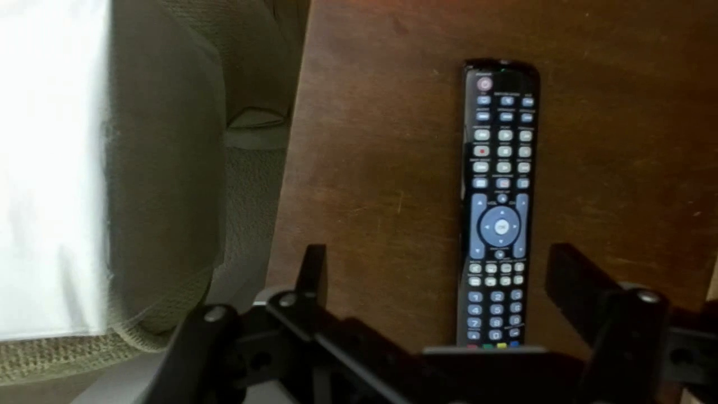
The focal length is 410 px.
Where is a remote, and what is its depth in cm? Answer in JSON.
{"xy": [500, 80], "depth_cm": 24.3}
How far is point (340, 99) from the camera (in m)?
0.273
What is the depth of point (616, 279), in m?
0.291
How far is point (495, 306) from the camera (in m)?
0.257
